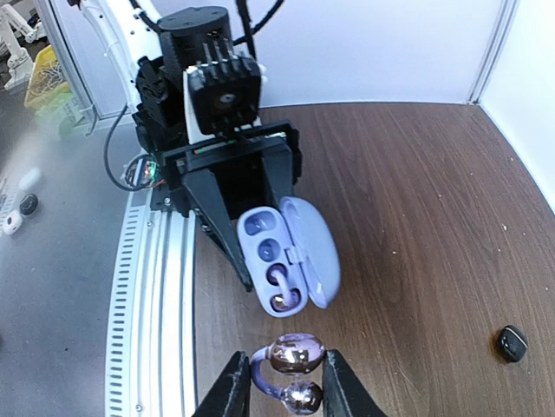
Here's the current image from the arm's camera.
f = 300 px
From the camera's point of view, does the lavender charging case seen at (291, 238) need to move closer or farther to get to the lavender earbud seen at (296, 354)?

closer

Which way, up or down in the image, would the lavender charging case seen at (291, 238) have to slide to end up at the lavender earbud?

down

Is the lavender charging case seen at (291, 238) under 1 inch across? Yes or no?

no

